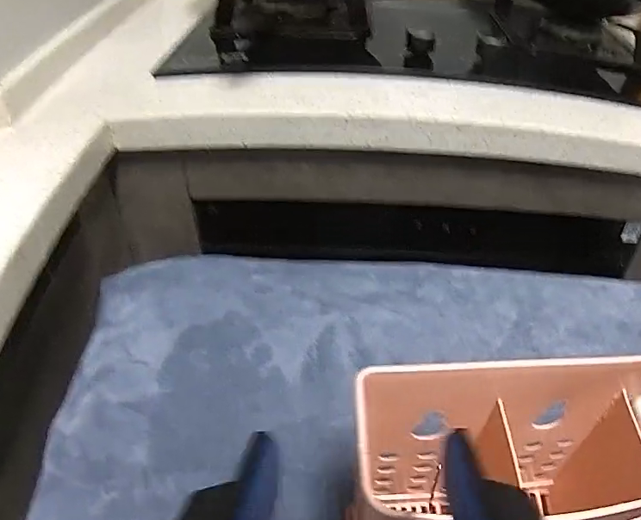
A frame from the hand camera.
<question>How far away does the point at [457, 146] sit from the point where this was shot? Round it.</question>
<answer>About 21 inches.</answer>
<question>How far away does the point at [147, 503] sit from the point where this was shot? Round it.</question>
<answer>About 12 inches.</answer>
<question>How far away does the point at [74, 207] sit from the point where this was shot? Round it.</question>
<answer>About 19 inches.</answer>
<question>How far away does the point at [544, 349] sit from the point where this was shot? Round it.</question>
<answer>About 15 inches.</answer>
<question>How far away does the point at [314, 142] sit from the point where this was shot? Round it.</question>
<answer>About 22 inches.</answer>
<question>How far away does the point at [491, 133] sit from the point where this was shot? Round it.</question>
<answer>About 21 inches.</answer>
